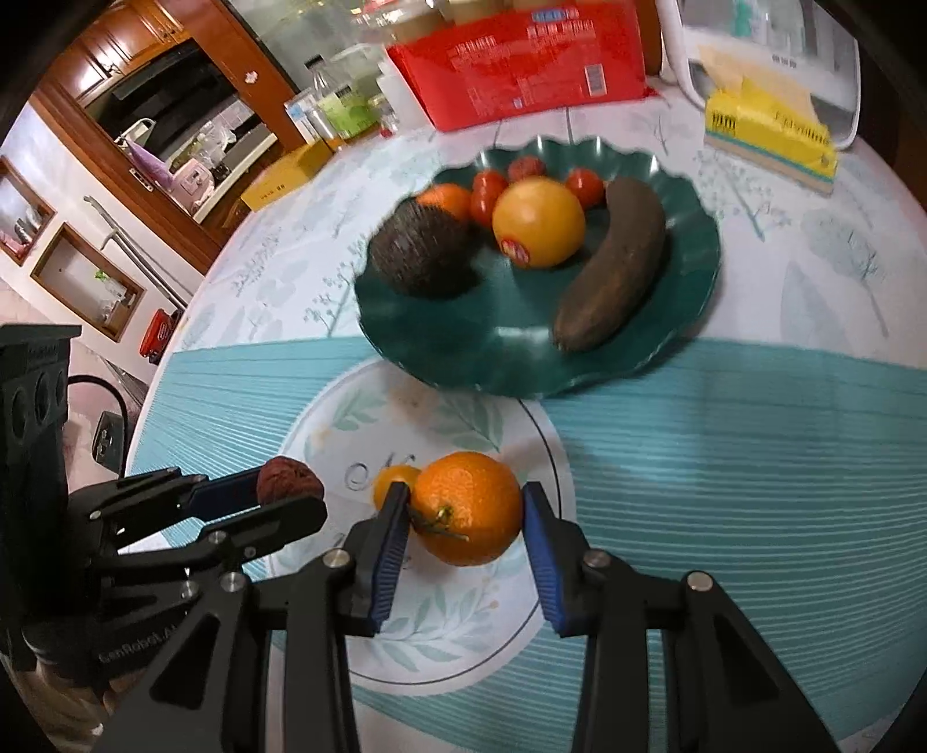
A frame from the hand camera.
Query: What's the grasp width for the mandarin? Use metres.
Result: From the image, the width of the mandarin is estimated at 0.036 m.
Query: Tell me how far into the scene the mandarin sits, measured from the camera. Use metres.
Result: The z-distance from the camera to the mandarin is 0.107 m.
